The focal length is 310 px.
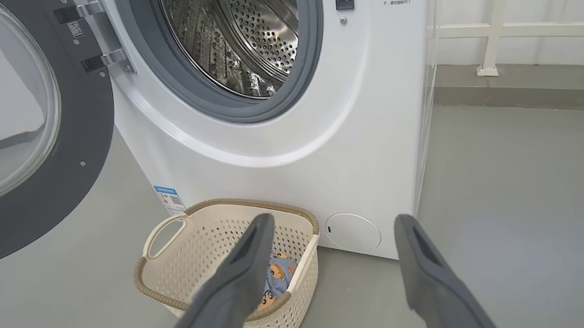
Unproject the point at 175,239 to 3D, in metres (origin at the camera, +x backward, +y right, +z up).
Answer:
(-0.572, -0.211, -0.138)

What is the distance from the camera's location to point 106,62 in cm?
50.8

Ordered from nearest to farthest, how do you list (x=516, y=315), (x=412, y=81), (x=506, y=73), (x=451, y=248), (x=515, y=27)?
(x=412, y=81) → (x=516, y=315) → (x=451, y=248) → (x=515, y=27) → (x=506, y=73)

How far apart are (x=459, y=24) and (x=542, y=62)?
0.372 m

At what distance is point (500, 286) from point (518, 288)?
0.093ft

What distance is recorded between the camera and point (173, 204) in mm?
727

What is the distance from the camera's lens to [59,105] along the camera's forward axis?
0.462 metres

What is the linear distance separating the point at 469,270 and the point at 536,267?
0.118 metres

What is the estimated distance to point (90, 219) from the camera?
87.9cm

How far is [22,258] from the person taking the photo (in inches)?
31.37

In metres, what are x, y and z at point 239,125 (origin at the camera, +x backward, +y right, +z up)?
(-0.525, -0.087, 0.064)

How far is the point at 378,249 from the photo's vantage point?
21.14 inches

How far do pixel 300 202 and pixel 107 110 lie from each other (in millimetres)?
348

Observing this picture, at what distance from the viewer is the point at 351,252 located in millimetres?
600

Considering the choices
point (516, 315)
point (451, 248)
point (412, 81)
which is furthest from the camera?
point (451, 248)

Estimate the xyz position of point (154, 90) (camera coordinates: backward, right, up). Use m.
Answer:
(-0.550, -0.235, 0.126)

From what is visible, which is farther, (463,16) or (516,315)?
(463,16)

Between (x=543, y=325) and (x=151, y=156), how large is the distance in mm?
752

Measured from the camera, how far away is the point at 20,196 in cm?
44.6

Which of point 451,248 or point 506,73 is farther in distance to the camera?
point 506,73

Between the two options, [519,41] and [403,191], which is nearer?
[403,191]

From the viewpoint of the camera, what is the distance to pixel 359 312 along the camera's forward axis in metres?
0.496

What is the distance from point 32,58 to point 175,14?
21.9 centimetres
